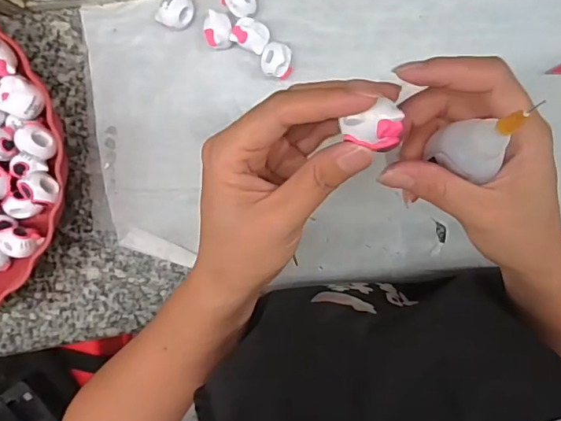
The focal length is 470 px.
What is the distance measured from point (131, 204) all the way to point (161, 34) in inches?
5.05

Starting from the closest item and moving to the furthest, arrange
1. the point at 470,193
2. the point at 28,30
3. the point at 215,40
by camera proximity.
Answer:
the point at 470,193
the point at 215,40
the point at 28,30

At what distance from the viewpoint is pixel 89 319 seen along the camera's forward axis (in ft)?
1.33

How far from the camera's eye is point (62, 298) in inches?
15.92

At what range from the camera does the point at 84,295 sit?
40.2cm

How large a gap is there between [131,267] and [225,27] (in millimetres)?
196

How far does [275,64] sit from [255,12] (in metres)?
0.04

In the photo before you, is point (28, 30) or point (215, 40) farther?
point (28, 30)

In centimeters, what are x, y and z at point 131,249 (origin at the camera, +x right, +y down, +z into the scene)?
(-11.1, 3.0, 39.2)

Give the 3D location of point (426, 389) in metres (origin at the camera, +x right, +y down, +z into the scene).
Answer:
(0.069, 0.084, 0.212)

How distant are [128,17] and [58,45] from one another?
0.06 m

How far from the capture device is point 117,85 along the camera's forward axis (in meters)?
0.37

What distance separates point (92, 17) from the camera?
0.37 m

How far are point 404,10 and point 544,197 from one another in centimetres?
20.5

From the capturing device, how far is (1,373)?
735 mm

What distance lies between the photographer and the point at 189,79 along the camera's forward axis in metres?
0.37

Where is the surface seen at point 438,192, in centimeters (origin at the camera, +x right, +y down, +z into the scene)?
(7.0, -0.8, 19.8)

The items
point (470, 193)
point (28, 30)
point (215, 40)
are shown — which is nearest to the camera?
point (470, 193)

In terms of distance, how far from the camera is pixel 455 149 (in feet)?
0.63

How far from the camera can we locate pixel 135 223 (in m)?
0.38

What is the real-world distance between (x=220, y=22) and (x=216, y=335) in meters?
0.22
